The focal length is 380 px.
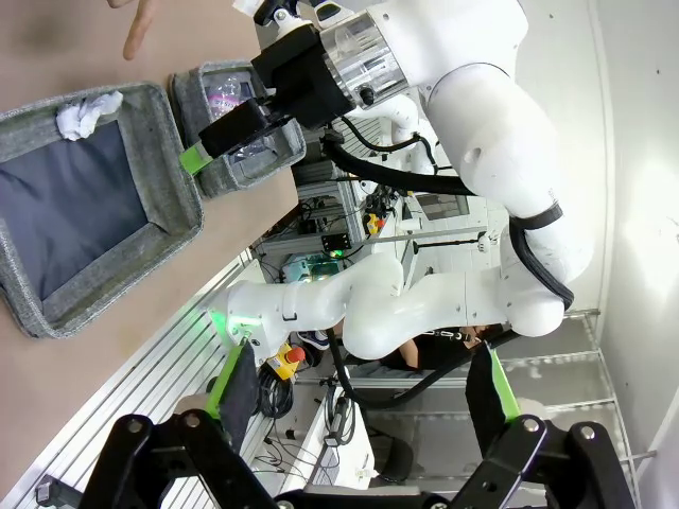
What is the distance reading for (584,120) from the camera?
2217 mm

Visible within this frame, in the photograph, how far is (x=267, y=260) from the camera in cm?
237.4

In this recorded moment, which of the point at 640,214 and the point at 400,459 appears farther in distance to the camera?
the point at 640,214

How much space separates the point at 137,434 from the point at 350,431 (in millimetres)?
1197

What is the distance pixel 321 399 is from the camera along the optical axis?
1.09 meters

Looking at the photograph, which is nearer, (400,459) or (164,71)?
(164,71)

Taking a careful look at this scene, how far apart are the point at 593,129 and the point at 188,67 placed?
2687 millimetres

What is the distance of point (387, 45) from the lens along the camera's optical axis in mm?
295

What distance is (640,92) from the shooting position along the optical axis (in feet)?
5.64

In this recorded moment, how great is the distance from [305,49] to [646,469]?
3023 mm

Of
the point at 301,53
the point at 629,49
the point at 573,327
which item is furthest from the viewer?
the point at 573,327

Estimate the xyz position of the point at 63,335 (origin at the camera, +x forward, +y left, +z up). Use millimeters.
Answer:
(294, 267, -72)

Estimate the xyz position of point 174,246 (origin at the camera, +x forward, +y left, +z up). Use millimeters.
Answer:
(463, 217, 17)

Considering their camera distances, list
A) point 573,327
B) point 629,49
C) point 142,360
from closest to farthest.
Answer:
point 142,360 → point 629,49 → point 573,327

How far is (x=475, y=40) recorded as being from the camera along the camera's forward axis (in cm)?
28.4

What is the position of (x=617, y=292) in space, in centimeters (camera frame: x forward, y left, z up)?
(247.6, -214.0, -25.3)

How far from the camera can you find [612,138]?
2.21m

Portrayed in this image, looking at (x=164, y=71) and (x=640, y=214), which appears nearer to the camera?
(x=164, y=71)

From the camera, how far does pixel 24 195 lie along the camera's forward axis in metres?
0.31

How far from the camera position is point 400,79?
0.31 metres

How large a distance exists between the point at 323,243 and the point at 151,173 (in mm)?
1533

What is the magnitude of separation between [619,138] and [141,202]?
9.460 feet

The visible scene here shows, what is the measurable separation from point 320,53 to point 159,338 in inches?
23.64
